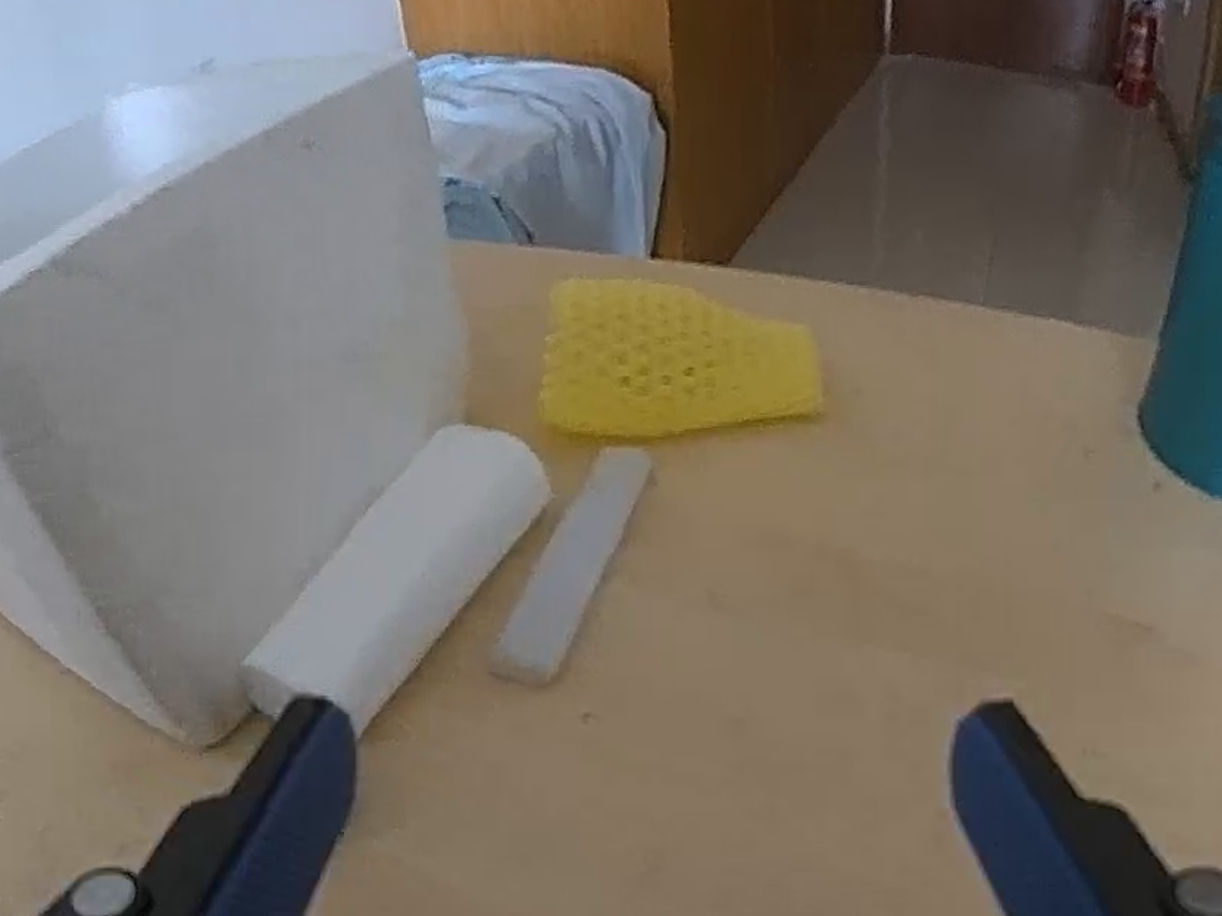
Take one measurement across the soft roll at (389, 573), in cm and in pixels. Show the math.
True size: about 4.3 cm
Endpoints: (345, 537), (450, 624)
Size in pixels = sqrt((450 - 345)^2 + (624 - 537)^2) = 136 px
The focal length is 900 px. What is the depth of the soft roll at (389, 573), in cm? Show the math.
Depth = focal length * true size / size in pixels = 900 * 4.3 / 136 = 28.5 cm
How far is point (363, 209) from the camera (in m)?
0.262
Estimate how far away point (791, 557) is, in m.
0.305
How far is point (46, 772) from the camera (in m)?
0.243
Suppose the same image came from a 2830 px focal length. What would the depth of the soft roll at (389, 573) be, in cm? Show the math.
Depth = focal length * true size / size in pixels = 2830 * 4.3 / 136 = 89.5 cm
